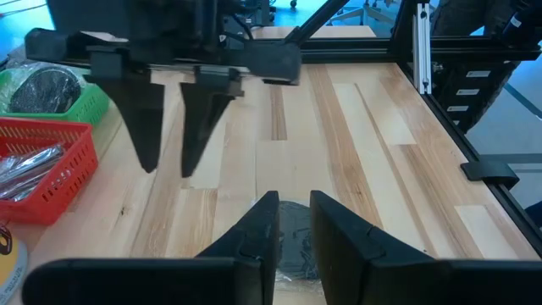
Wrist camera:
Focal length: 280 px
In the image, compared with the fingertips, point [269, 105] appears higher.
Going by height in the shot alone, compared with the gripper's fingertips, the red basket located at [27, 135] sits higher.
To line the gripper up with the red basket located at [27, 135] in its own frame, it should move 31.2 cm to the left and 3.5 cm down.
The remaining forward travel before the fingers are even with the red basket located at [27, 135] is 22.3 cm.
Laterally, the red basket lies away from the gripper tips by 31.2 cm to the left.
